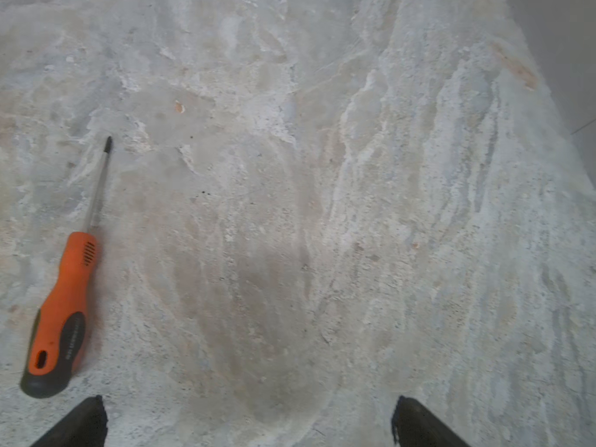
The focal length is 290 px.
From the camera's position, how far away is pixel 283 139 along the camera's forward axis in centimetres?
22.9

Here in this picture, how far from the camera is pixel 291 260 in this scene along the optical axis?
19.7 cm

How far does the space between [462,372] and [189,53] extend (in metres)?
0.294

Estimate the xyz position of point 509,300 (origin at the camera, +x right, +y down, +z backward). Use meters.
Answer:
(0.143, 0.051, -0.225)

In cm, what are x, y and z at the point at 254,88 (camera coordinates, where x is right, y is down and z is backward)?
(-3.7, -10.2, -24.0)

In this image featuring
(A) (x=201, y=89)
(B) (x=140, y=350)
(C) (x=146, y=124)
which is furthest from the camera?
(A) (x=201, y=89)

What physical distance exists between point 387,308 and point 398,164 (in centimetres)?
10.7

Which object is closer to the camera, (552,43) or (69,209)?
(69,209)

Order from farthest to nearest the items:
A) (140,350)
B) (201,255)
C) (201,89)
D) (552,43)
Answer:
1. (552,43)
2. (201,89)
3. (201,255)
4. (140,350)

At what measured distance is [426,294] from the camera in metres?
0.212

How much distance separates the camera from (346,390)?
0.177 metres

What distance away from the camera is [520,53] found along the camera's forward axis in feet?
1.071

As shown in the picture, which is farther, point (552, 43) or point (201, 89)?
point (552, 43)

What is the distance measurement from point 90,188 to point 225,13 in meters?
0.187

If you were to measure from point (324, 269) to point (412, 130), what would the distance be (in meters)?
0.138

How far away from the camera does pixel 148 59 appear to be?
226 millimetres

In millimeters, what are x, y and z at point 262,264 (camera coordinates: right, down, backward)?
(-25, 26, -191)

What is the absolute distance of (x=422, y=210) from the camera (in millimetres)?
235

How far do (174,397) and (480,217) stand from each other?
0.798ft

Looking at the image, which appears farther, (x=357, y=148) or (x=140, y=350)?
(x=357, y=148)

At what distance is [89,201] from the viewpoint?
175 millimetres

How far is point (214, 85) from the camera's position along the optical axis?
0.761 feet

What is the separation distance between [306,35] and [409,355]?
0.834 feet
